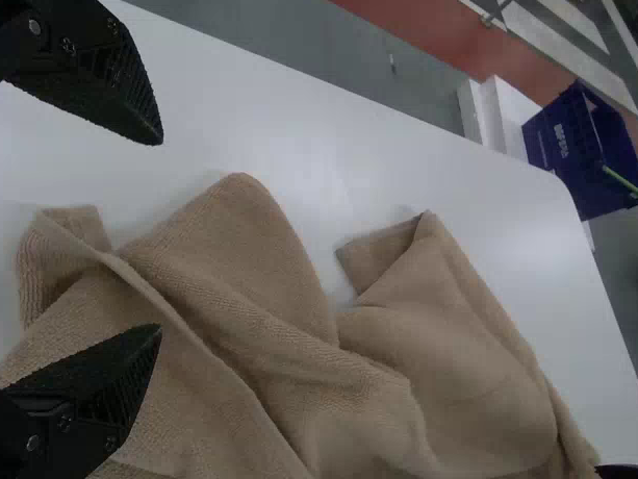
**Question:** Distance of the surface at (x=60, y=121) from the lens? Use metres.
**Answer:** 0.288 metres from the camera.

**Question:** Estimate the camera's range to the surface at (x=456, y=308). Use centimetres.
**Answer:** 38.1 centimetres, roughly.

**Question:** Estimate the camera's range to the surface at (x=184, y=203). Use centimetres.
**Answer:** Estimated at 31.1 centimetres.

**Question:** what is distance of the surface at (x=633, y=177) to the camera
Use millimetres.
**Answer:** The surface at (x=633, y=177) sits about 1794 millimetres away.

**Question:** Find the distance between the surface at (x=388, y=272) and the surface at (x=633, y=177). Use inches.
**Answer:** approx 77.6 inches

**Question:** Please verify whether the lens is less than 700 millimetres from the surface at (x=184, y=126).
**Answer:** Yep

